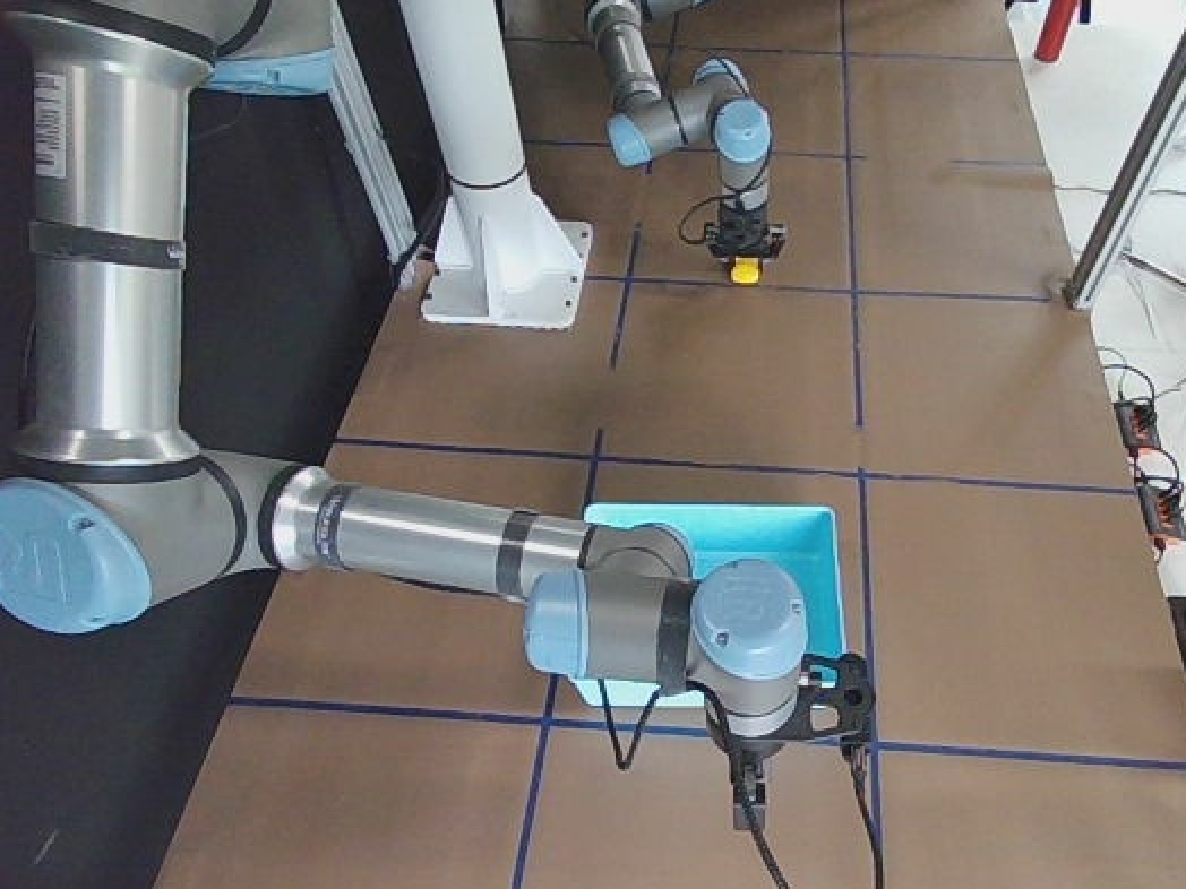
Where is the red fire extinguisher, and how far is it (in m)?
(1058, 21), 2.044 m
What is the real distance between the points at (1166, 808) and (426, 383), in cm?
118.3
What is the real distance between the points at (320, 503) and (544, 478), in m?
0.522
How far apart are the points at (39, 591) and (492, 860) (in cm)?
54.2
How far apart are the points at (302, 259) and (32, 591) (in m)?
0.874
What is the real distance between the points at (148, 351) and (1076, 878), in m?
1.014
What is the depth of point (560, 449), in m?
1.263
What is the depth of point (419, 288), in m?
1.454
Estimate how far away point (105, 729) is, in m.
0.954
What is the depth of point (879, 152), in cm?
170.4
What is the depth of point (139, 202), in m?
0.561
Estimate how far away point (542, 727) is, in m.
1.021
